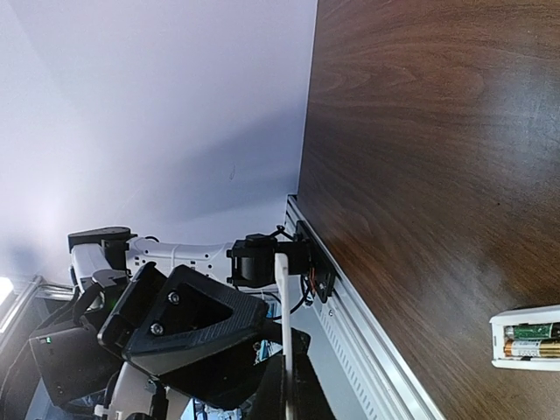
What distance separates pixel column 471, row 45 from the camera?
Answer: 7.1 in
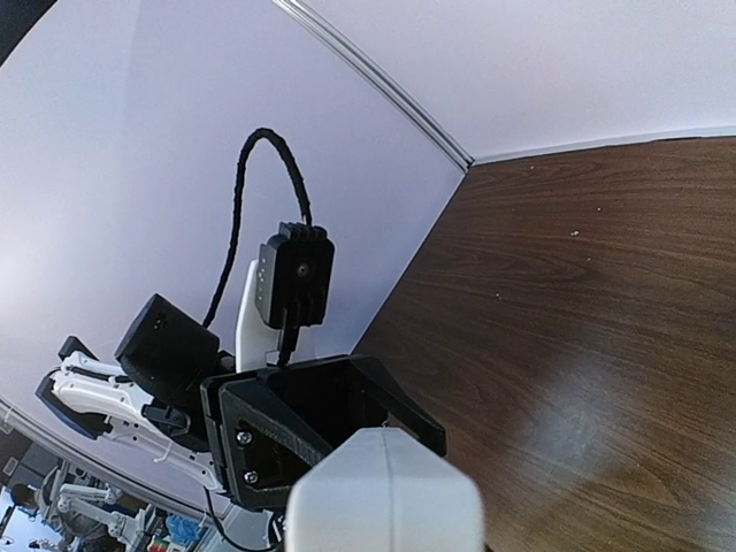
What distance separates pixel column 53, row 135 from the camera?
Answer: 20.5 in
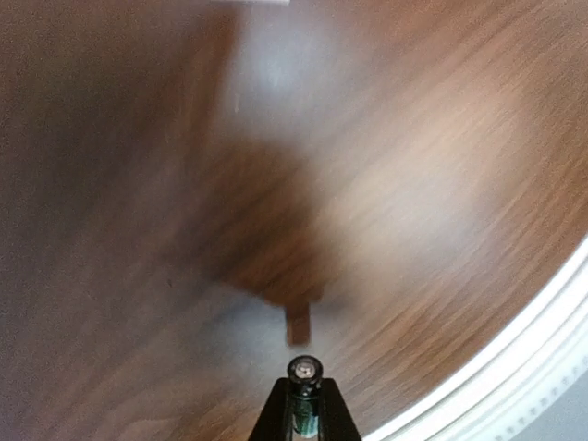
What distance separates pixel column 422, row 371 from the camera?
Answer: 5.2 in
